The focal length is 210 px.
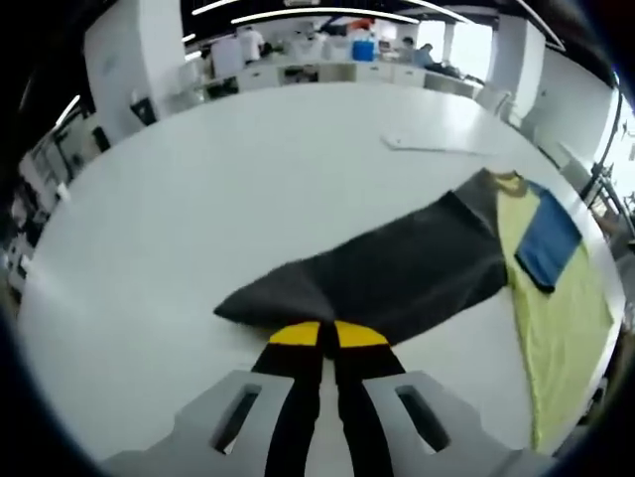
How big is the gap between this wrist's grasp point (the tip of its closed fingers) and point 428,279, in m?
0.104

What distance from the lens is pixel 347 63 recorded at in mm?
1560

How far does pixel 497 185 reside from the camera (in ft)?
0.883

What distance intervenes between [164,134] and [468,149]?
2.900ft

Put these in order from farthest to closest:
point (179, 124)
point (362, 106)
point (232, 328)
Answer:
point (179, 124), point (362, 106), point (232, 328)

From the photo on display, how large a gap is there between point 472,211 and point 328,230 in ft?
0.621

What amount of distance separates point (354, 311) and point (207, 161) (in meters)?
0.354

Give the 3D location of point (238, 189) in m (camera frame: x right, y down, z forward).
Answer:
(-0.120, -0.061, 0.270)

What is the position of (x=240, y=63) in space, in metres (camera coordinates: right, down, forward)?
(-0.809, -1.622, 1.400)

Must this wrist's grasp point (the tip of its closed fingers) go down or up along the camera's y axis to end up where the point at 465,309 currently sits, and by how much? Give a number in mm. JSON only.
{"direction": "down", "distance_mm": 20}

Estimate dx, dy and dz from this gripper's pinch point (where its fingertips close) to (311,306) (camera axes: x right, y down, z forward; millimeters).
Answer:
(-6, -5, 1)

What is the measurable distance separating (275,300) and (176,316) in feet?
0.400

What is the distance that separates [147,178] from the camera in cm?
32.4

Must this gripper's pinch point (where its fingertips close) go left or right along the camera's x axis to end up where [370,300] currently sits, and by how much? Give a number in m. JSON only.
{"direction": "right", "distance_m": 0.039}

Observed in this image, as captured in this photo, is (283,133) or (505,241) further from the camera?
(283,133)

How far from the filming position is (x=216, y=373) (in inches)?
5.07

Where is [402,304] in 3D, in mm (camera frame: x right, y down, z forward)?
(62, 57, 157)

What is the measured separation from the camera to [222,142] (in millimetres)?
374

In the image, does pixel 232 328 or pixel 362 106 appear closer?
pixel 232 328

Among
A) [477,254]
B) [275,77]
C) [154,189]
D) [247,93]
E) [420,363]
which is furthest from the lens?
[275,77]

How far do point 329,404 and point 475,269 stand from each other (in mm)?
180

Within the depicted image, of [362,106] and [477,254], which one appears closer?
[477,254]

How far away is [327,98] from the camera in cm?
53.0

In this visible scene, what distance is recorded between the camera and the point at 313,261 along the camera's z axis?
0.621 feet

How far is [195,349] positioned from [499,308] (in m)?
0.293

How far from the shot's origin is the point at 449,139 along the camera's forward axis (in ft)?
1.219

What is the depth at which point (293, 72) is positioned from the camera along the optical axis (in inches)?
126.06
